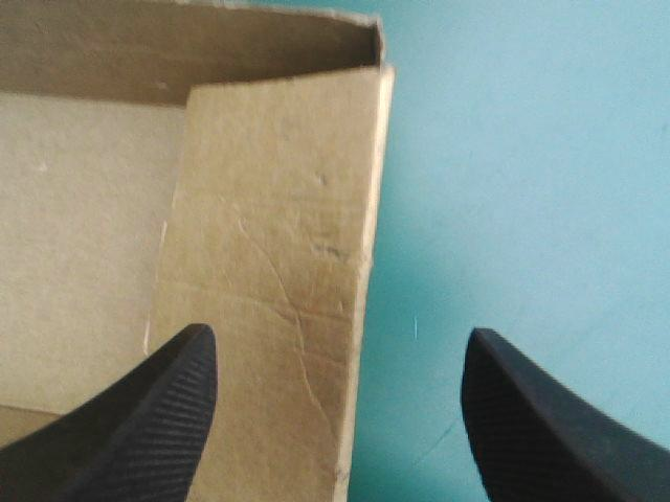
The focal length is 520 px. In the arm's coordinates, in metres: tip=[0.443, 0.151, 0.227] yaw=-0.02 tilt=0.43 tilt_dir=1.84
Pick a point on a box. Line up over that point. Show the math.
Box: pixel (117, 183)
Where the gripper would land: (370, 305)
Gap right in the picture ≈ -0.131 m
Gap up in the picture ≈ 0.059 m
Picture right, in the arm's axes = (cos(yaw), sin(yaw)) = (cos(-0.02), sin(-0.02)) = (1.000, -0.020)
Picture up, in the arm's axes = (-sin(yaw), cos(yaw)) = (0.020, 1.000)
Move = gap right * picture right + gap up * picture up = -0.131 * (1.000, -0.020) + 0.059 * (0.020, 1.000) = (-0.130, 0.062) m
New position = tip + move = (0.443, 0.151) + (-0.130, 0.062) = (0.313, 0.213) m
Length of the move = sqrt((-0.130)^2 + 0.062^2) = 0.144 m
Already lined up (within 0.02 m)? 0.144 >= 0.02, so no
